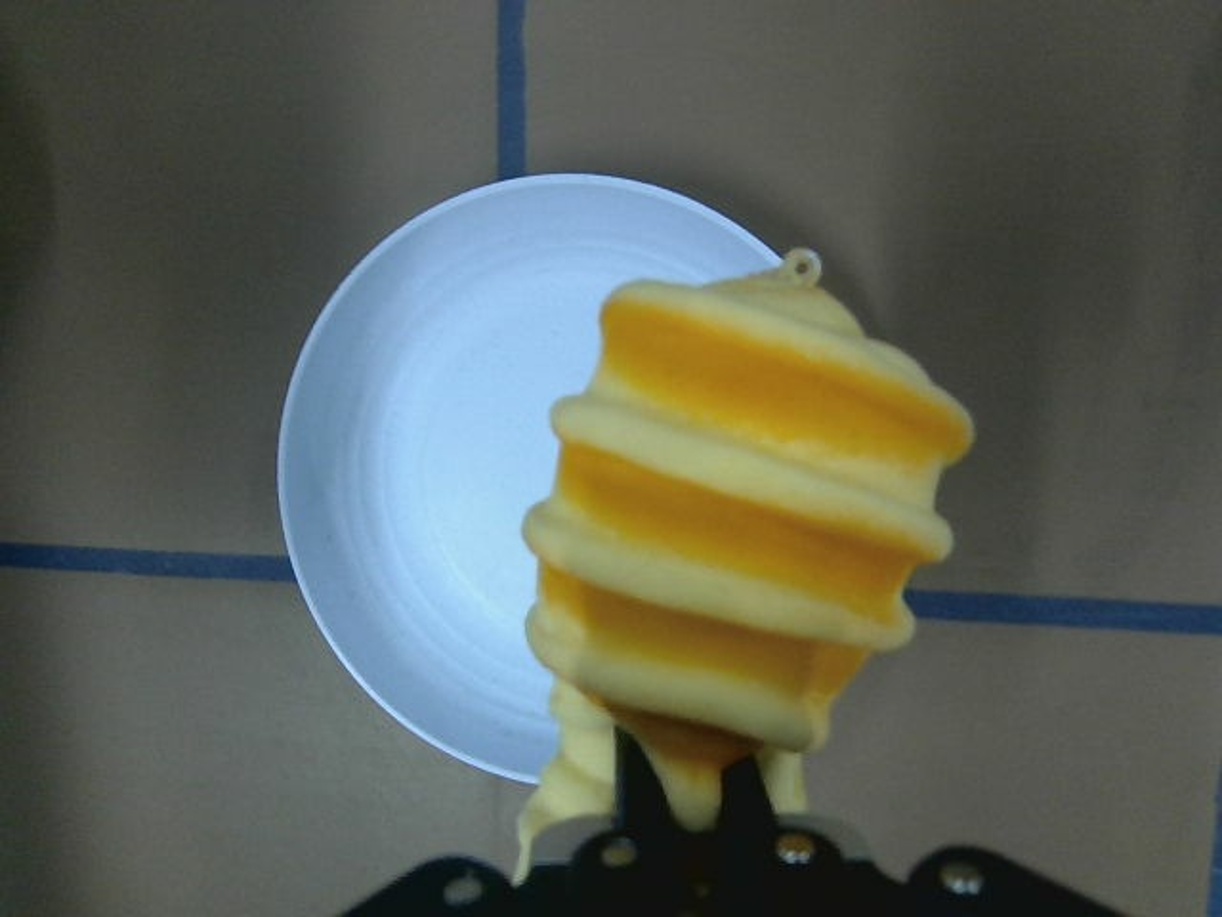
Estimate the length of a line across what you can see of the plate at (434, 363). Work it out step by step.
Actual size: about 18.3 cm
Edge pixels: (364, 688), (598, 177)
Size in pixels = sqrt((598 - 364)^2 + (688 - 177)^2) = 562 px
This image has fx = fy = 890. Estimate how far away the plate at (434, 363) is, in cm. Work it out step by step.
Depth = focal length * actual size / size in pixels = 890 * 18.3 / 562 = 29.0 cm
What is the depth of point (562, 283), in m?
0.298
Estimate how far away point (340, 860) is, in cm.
34.2
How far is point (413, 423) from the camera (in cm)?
31.1
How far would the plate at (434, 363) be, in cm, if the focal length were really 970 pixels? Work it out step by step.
Depth = focal length * actual size / size in pixels = 970 * 18.3 / 562 = 31.6 cm
